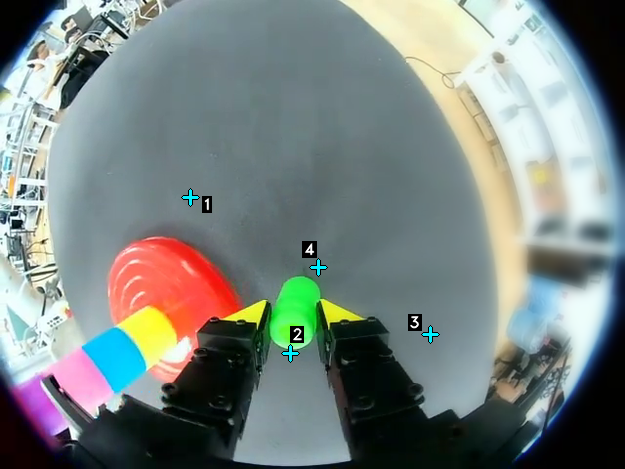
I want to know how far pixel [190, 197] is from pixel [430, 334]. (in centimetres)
26
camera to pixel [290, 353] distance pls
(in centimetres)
16
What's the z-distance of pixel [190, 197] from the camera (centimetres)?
16
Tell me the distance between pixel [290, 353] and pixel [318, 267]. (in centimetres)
9
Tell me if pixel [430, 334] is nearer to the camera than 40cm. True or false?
true
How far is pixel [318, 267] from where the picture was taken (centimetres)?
16
